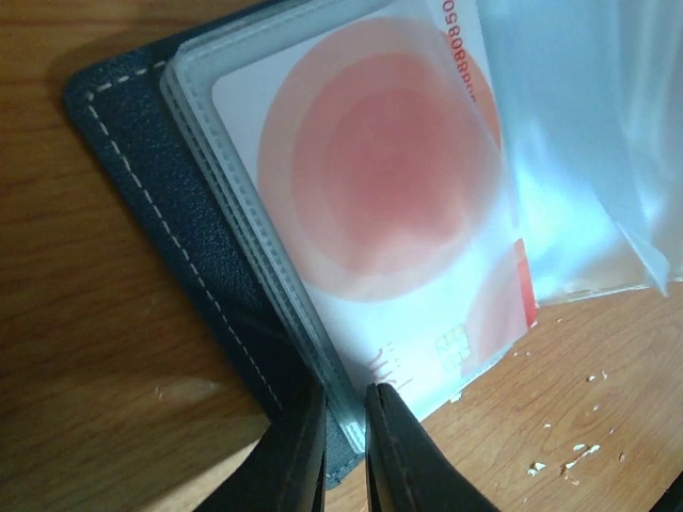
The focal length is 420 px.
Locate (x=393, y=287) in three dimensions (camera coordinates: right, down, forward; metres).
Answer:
(0.012, 0.006, 0.088)

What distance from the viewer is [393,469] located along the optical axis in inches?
2.48

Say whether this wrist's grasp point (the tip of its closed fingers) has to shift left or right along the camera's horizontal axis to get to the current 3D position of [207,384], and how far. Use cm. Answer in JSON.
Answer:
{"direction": "left", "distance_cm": 2.8}

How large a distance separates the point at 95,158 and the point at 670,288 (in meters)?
0.260

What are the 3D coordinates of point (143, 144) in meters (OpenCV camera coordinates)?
(-0.031, -0.018, 0.067)

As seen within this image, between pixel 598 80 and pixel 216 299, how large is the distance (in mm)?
119

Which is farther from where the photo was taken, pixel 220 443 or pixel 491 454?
pixel 491 454

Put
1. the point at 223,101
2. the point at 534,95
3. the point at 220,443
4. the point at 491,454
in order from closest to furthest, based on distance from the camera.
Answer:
the point at 223,101, the point at 220,443, the point at 534,95, the point at 491,454

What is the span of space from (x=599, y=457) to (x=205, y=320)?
22.3 cm

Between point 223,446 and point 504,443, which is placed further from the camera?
point 504,443

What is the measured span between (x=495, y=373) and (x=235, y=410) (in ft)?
0.304

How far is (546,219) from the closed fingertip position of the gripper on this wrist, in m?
0.082

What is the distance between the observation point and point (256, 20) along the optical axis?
0.066 meters

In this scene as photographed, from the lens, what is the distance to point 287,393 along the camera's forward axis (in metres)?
0.091

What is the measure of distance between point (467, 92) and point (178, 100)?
57mm

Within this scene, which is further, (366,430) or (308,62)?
(366,430)

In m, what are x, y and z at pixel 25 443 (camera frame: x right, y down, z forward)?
(-0.053, 0.031, 0.070)

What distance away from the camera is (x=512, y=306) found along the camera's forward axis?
0.107 metres

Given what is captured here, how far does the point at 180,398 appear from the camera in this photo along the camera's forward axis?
0.273ft

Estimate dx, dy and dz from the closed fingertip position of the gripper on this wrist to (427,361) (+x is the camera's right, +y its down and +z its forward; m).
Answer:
(0.020, -0.010, 0.003)

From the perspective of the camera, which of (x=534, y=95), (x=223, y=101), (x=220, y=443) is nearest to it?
(x=223, y=101)

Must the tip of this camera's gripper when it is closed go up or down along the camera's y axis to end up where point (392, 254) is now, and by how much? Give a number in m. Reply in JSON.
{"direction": "up", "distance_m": 0.035}

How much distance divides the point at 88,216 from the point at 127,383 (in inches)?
1.24

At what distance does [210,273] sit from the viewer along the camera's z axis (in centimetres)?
7.7

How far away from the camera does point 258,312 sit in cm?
8.3

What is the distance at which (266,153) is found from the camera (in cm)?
7.0

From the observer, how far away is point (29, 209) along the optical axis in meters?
0.063
